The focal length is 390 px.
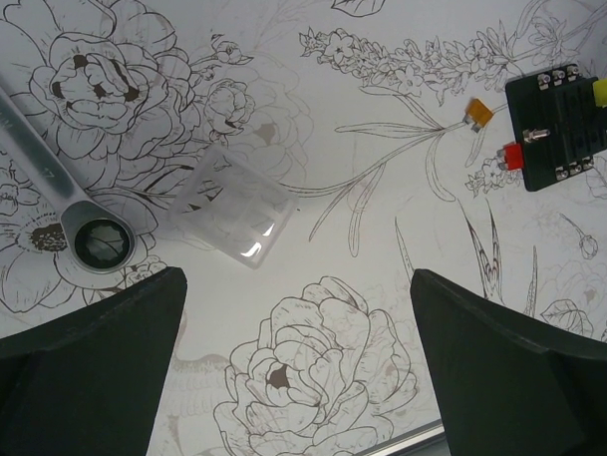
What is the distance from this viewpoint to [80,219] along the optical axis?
0.199 meters

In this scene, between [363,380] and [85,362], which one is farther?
[363,380]

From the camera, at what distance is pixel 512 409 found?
0.260 ft

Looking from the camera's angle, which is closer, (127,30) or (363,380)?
(127,30)

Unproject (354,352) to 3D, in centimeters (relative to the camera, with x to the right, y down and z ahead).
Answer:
(3.5, 8.5, 26.6)

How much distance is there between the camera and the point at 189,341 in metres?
0.231

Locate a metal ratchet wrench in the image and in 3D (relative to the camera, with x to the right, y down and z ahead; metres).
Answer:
[72, 203], at (-0.119, -0.013, 0.199)

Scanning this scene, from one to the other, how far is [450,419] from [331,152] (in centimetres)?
17.5

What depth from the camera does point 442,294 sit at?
118mm

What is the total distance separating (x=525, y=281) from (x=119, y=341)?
0.310 metres

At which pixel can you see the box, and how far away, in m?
[560,128], 0.286 m

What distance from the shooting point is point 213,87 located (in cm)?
22.6

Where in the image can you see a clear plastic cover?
(231, 213)

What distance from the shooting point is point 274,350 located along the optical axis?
0.248 metres

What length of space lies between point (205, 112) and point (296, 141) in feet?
0.186

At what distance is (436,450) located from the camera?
0.295m

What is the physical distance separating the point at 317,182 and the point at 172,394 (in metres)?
0.156

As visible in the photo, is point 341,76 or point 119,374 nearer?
point 119,374

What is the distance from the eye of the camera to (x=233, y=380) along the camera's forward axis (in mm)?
241

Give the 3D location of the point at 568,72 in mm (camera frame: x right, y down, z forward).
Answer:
(206, -121, 301)
